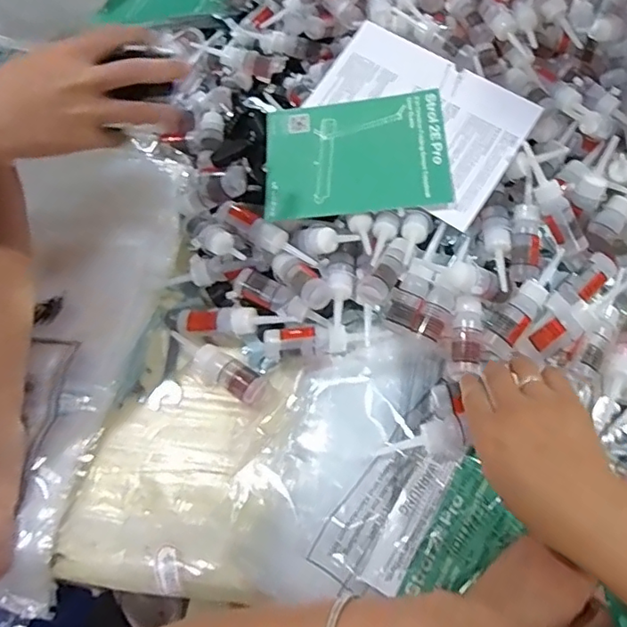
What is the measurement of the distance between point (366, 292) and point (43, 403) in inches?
11.87

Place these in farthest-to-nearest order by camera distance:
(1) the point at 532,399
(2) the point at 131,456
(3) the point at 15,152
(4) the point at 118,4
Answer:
(4) the point at 118,4
(2) the point at 131,456
(3) the point at 15,152
(1) the point at 532,399

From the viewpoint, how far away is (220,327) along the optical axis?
52.4 centimetres

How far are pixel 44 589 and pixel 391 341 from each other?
33.2 cm

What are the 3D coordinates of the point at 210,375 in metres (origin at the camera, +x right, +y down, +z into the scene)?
(-0.086, 0.050, 0.521)

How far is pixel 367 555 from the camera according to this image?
432 millimetres

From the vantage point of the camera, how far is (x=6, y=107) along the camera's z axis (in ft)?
1.260

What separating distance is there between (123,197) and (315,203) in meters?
0.214

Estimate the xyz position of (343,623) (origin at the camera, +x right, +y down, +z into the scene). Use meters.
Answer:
(0.024, 0.195, 0.386)

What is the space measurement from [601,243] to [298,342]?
11.73 inches

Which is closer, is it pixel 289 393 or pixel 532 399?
pixel 532 399

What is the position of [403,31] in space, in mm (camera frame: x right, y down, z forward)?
(96, -304, 546)

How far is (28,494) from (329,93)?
17.18 inches

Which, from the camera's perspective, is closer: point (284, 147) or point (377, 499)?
point (377, 499)

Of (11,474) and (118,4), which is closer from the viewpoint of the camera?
(11,474)

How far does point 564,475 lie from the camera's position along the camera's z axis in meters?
0.323

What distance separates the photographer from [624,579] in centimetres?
29.1

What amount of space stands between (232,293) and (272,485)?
16.7 centimetres

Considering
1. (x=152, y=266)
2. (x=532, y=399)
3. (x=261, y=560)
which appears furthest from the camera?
(x=152, y=266)

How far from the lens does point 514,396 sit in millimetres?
380

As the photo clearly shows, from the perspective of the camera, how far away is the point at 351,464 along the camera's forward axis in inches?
18.33

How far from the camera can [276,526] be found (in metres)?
0.464

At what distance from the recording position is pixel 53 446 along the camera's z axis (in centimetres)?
52.2
